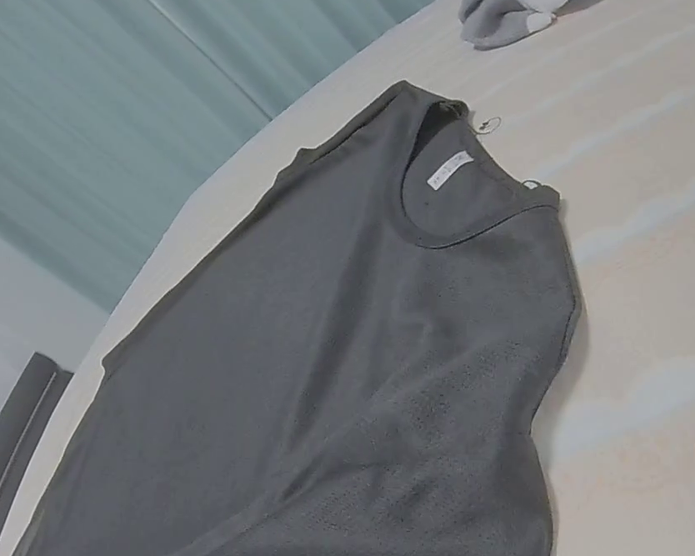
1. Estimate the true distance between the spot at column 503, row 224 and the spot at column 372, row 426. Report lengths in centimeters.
approximately 10.6 centimeters
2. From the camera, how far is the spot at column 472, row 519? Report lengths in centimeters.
approximately 10.2 centimeters
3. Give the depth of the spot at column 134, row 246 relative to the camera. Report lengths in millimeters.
approximately 2361 millimeters
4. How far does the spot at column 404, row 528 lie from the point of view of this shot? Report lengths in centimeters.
approximately 11.4 centimeters
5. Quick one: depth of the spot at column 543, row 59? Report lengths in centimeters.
approximately 33.3 centimeters
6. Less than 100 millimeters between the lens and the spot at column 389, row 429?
no
